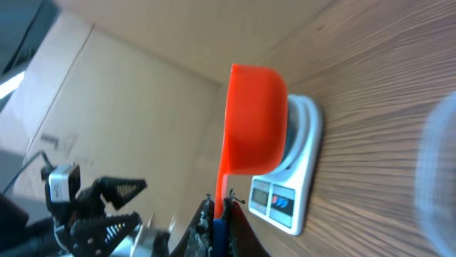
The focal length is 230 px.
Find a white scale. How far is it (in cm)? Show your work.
Position in the image: (279, 190)
Edges: (273, 224), (299, 96)
Apparent size = √((299 - 273)² + (224 - 96)²) = 131 px
True size ≈ 21.0 cm
Distance = focal length · true size / apparent size = 230 · 21.0 / 131 = 36.9 cm
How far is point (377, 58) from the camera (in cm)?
30.8
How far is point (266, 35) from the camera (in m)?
0.642
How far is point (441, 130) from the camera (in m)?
0.145
